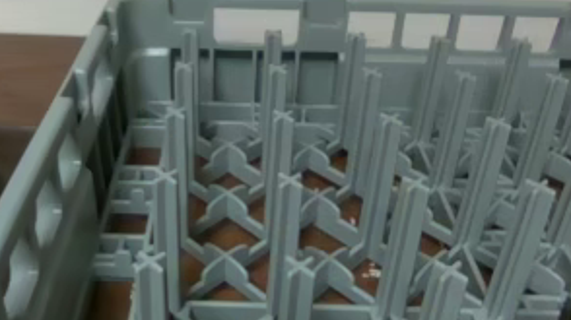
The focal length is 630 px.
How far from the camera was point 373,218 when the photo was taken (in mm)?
346

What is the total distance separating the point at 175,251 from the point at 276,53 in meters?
0.183

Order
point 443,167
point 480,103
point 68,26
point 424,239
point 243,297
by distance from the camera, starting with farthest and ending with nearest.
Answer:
point 68,26
point 480,103
point 443,167
point 424,239
point 243,297

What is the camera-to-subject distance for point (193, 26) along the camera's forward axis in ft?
1.395

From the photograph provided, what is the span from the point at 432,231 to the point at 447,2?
15.5 centimetres

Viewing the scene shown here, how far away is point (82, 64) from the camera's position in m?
0.322

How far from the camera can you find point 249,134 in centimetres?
44.0

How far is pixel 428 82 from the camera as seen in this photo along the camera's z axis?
428mm

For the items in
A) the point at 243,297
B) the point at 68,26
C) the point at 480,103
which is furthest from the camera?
the point at 68,26

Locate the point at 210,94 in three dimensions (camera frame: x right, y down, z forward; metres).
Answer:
(-0.055, -0.048, 0.452)

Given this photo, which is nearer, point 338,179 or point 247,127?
point 338,179

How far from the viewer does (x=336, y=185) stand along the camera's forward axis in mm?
408

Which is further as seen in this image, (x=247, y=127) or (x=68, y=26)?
(x=68, y=26)

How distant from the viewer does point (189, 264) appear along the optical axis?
0.327 m

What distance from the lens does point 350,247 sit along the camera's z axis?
35.5 cm

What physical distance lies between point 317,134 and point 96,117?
0.163 m

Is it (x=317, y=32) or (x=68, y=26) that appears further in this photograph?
(x=68, y=26)

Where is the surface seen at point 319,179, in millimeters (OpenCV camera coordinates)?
(21, 12, 414)

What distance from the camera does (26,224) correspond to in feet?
0.754

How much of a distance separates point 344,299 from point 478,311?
0.063m

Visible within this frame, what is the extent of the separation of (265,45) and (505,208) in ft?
0.602

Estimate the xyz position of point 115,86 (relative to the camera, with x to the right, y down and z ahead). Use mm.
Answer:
(-108, -47, 391)

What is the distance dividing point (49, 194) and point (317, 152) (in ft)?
0.649
